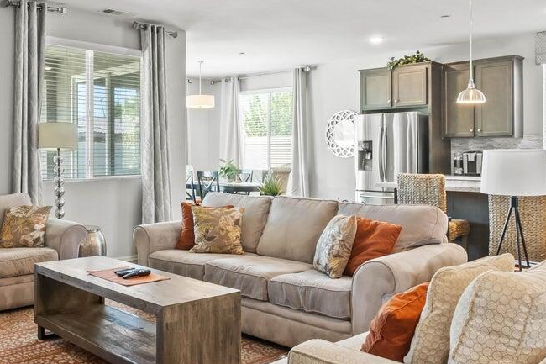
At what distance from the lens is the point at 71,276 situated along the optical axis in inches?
143

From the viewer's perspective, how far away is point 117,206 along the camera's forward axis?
6.84 metres

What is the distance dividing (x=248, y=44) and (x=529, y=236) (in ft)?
15.5

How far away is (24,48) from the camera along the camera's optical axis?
18.4ft

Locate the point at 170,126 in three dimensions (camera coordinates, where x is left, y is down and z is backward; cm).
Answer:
(122, -66, -724)

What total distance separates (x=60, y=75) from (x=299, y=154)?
17.4ft

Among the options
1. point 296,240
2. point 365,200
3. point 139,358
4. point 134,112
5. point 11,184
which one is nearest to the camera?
point 139,358

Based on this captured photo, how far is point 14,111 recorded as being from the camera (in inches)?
221

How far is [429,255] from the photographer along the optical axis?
3.86 meters

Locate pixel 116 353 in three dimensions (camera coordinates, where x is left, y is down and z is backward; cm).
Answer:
(83, 90, -327)

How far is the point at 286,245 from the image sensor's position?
4.64 metres

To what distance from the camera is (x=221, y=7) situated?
6.27 m

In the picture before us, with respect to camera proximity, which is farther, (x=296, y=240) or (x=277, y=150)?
(x=277, y=150)

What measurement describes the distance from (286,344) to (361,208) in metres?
1.07

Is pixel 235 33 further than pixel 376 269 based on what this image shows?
Yes

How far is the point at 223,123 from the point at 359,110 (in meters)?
3.39

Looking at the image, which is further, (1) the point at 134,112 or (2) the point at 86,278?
(1) the point at 134,112

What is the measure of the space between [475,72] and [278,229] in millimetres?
4646

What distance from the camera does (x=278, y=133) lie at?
1142 centimetres

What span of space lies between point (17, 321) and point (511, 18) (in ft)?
19.6

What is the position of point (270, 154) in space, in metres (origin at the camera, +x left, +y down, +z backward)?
(0.08, -0.53, -11.51)

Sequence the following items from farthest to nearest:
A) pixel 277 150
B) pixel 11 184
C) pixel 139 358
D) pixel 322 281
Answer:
pixel 277 150
pixel 11 184
pixel 322 281
pixel 139 358

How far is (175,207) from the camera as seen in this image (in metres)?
7.28
